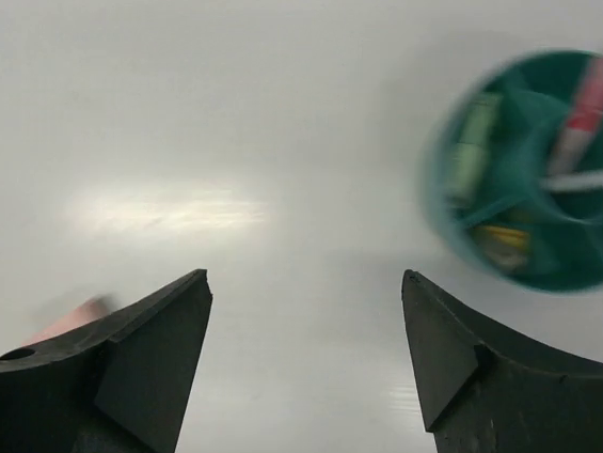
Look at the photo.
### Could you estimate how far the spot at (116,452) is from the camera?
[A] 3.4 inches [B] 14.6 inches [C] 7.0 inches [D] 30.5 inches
[A] 3.4 inches

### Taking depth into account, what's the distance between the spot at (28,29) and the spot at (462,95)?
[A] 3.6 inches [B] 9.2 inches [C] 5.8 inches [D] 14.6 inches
[D] 14.6 inches

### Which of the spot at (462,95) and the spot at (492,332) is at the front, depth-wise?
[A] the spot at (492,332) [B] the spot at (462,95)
[A] the spot at (492,332)

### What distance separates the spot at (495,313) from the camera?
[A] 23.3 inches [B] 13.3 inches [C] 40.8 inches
[B] 13.3 inches

